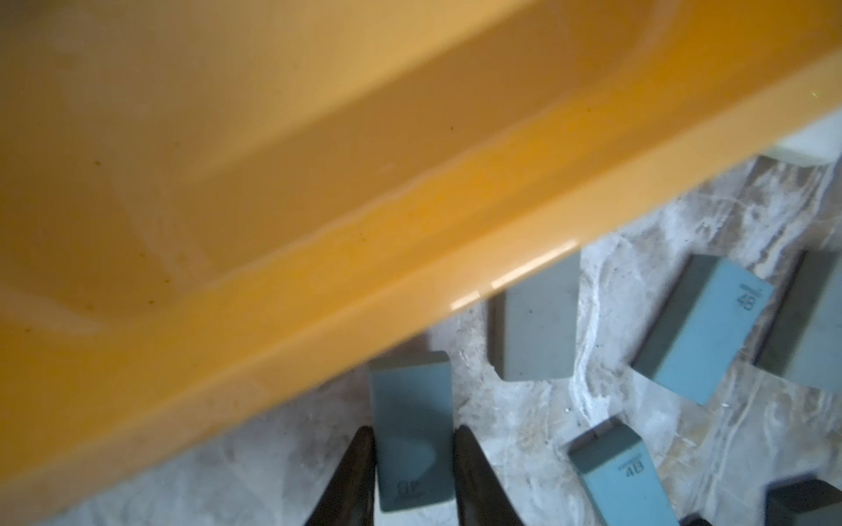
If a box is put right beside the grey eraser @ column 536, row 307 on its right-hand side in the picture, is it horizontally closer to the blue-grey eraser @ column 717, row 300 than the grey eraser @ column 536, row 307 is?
Yes
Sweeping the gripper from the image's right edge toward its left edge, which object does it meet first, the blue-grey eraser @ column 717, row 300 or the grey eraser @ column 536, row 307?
The blue-grey eraser
